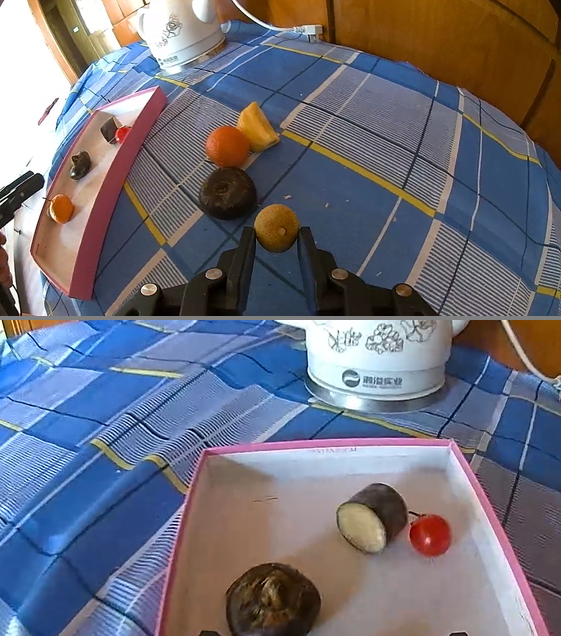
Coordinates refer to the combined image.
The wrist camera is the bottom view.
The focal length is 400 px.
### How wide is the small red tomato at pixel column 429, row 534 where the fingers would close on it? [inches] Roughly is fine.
I'd say 1 in.

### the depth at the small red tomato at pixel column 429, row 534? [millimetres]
237 mm from the camera.

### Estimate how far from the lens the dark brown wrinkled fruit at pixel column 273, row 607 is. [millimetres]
Approximately 193 mm.

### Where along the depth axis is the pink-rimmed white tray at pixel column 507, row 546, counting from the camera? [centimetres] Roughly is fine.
22 cm from the camera.

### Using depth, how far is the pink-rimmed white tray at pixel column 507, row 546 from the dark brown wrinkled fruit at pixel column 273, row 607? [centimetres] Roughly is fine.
~13 cm

